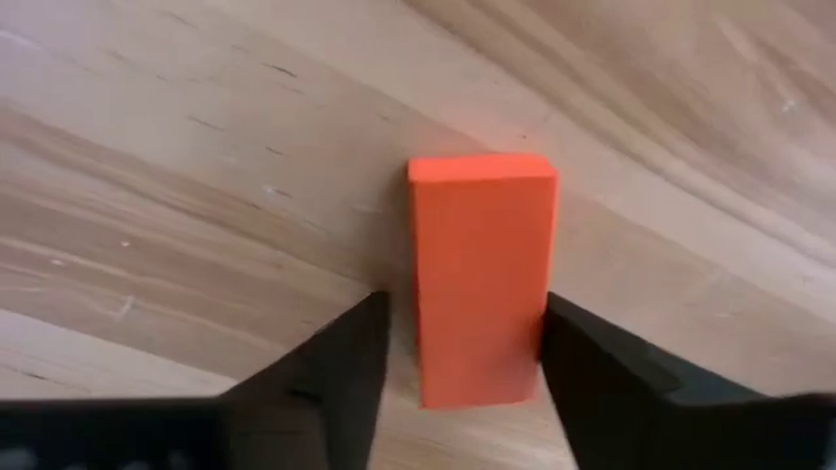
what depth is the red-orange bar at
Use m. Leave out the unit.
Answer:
0.088
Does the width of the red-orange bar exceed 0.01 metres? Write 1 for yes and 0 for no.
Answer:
1
